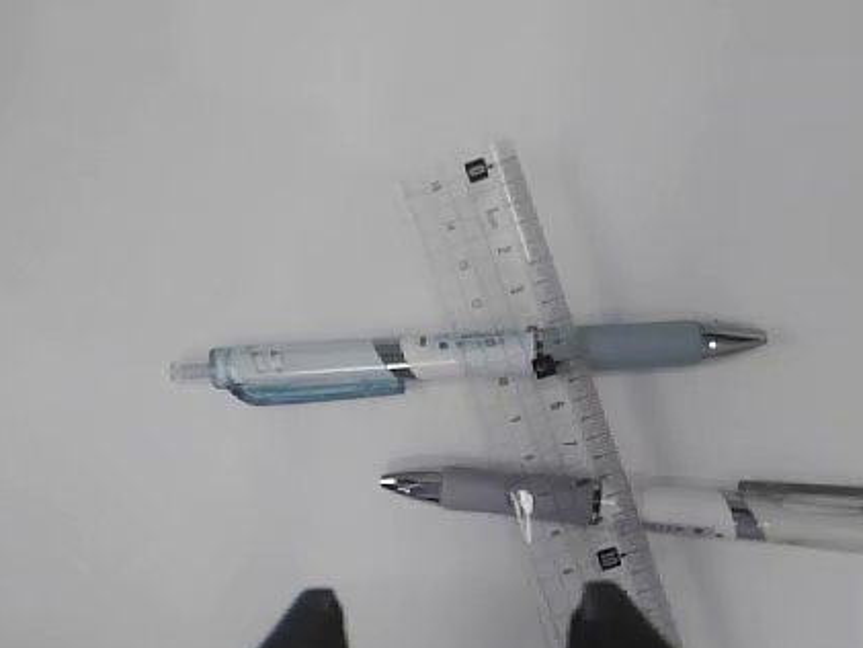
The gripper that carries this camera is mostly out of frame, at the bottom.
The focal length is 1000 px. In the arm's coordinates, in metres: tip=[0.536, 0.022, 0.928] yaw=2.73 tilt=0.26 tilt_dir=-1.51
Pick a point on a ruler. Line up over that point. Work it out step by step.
Ruler: pixel (548, 433)
Going straight down, the gripper lands at: (503, 400)
Offset right in the image ~ 0.012 m
Offset up in the image ~ -0.009 m
Image right, in the arm's axes = (cos(yaw), sin(yaw)) = (cos(2.73), sin(2.73)) = (-0.916, 0.400)
Image up, in the arm's axes = (-sin(yaw), cos(yaw)) = (-0.400, -0.916)
Move = offset right * image right + offset up * image up = 0.012 * (-0.916, 0.400) + (-0.009) * (-0.400, -0.916) = (-0.007, 0.013) m
New position = tip + move = (0.536, 0.022) + (-0.007, 0.013) = (0.529, 0.035) m
Length of the move = sqrt((-0.007)**2 + 0.013**2) = 0.015 m
Lined up before the move (within 0.02 m)? 0.015 < 0.02, so yes
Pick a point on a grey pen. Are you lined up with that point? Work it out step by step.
Grey pen: pixel (702, 509)
Going straight down, the gripper lands at: (503, 400)
Offset right in the image ~ 0.050 m
Offset up in the image ~ -0.027 m
Image right, in the arm's axes = (cos(yaw), sin(yaw)) = (cos(2.73), sin(2.73)) = (-0.916, 0.400)
Image up, in the arm's axes = (-sin(yaw), cos(yaw)) = (-0.400, -0.916)
Move = offset right * image right + offset up * image up = 0.050 * (-0.916, 0.400) + (-0.027) * (-0.400, -0.916) = (-0.035, 0.045) m
New position = tip + move = (0.536, 0.022) + (-0.035, 0.045) = (0.501, 0.067) m
Length of the move = sqrt((-0.035)**2 + 0.045**2) = 0.057 m
Lined up (within 0.02 m)? 0.057 >= 0.02, so no
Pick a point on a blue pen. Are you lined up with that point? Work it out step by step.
Blue pen: pixel (314, 368)
Going straight down, the gripper lands at: (503, 400)
Offset right in the image ~ -0.047 m
Offset up in the image ~ 0.008 m
Image right, in the arm's axes = (cos(yaw), sin(yaw)) = (cos(2.73), sin(2.73)) = (-0.916, 0.400)
Image up, in the arm's axes = (-sin(yaw), cos(yaw)) = (-0.400, -0.916)
Move = offset right * image right + offset up * image up = -0.047 * (-0.916, 0.400) + 0.008 * (-0.400, -0.916) = (0.040, -0.026) m
New position = tip + move = (0.536, 0.022) + (0.040, -0.026) = (0.576, -0.004) m
Length of the move = sqrt(0.040**2 + (-0.026)**2) = 0.048 m
Lined up (within 0.02 m)? 0.048 >= 0.02, so no
